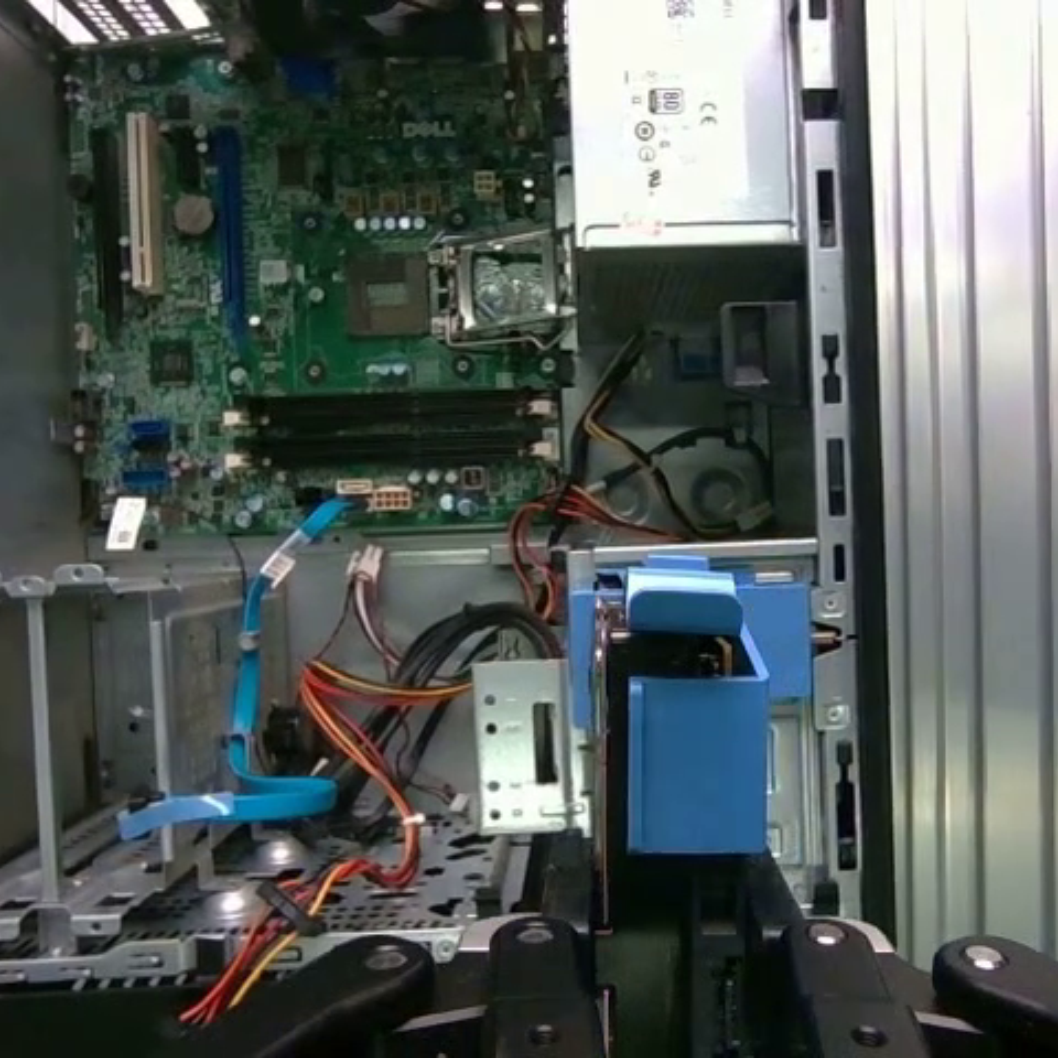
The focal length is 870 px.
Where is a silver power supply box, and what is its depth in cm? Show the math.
Location: (679, 82)
Opposite edges: (575, 125), (795, 118)
Apparent size = sqrt((795 - 575)^2 + (125 - 118)^2) = 220 px
Real size: about 7.7 cm
Depth = focal length * real size / apparent size = 870 * 7.7 / 220 = 30.4 cm
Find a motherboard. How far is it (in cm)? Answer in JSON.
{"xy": [320, 314], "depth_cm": 43.7}
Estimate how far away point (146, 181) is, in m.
0.420
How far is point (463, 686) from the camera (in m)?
0.386
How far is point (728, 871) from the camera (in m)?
0.128
